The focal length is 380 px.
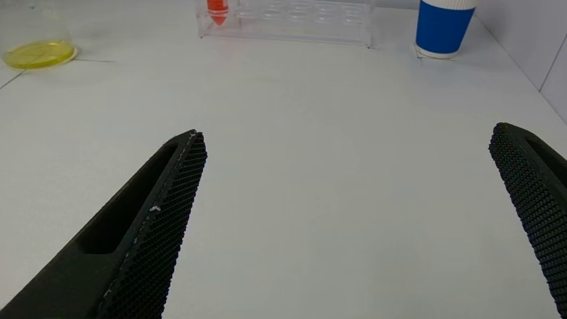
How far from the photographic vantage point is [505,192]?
29.4 centimetres

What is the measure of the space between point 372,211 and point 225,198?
0.369ft

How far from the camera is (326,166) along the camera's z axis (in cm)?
32.1

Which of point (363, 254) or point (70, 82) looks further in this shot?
point (70, 82)

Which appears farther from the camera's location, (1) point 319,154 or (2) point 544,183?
(1) point 319,154

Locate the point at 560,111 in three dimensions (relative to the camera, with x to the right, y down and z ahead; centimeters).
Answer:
(30.2, -5.2, 38.3)

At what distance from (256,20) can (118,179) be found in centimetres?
33.5

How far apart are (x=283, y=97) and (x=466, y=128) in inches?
7.53

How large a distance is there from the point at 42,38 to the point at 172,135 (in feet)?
0.724

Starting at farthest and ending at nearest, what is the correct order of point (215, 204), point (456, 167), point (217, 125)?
point (217, 125), point (456, 167), point (215, 204)

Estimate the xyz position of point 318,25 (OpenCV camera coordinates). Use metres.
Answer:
(0.051, -0.193, 0.539)

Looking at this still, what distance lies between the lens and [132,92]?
41.5cm

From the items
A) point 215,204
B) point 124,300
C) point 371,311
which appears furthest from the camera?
point 215,204

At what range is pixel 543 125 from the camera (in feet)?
1.208

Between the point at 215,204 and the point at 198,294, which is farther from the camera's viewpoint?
the point at 215,204

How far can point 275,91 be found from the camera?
1.366 feet

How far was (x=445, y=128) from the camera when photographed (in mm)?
364

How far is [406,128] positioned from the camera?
36.4 cm

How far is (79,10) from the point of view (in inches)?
23.81

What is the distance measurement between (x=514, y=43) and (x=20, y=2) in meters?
0.588

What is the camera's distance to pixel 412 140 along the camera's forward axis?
0.349 meters

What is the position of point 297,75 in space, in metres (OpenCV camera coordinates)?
(0.018, -0.099, 0.445)

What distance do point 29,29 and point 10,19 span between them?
0.061ft
